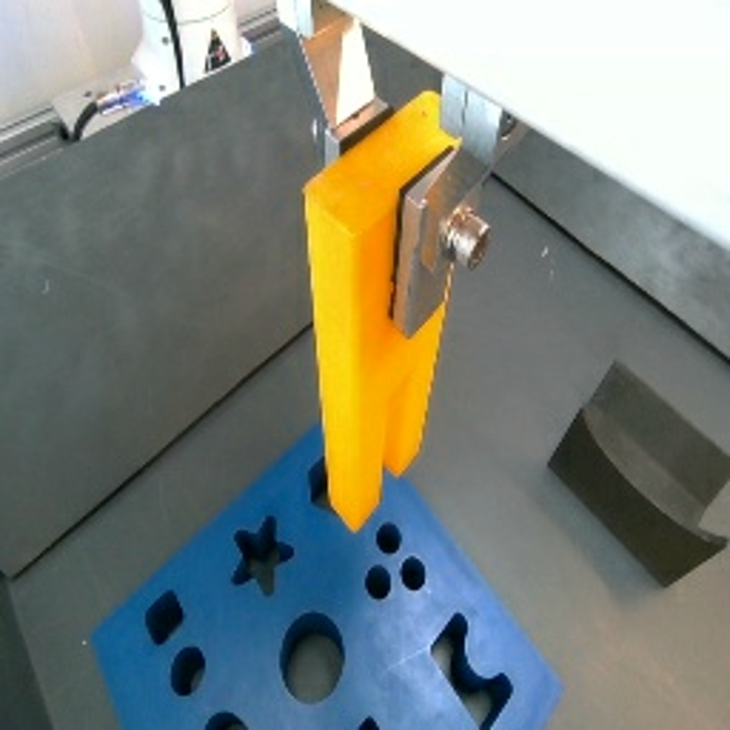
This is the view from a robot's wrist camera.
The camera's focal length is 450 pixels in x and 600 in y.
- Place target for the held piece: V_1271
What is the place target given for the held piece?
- The place target for the held piece is V_1271.
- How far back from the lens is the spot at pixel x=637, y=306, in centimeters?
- approximately 52.0 cm
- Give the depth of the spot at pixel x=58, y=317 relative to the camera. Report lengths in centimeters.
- approximately 36.0 cm
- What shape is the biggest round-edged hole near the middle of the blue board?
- It is a circle.
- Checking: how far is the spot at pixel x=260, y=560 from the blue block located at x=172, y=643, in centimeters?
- approximately 8.3 cm
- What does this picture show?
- A metal gripper holds a yellow piece above a blue board with cut-out holes, with a dark block lying on the grey surface to the right.
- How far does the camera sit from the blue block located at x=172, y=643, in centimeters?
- approximately 30.0 cm
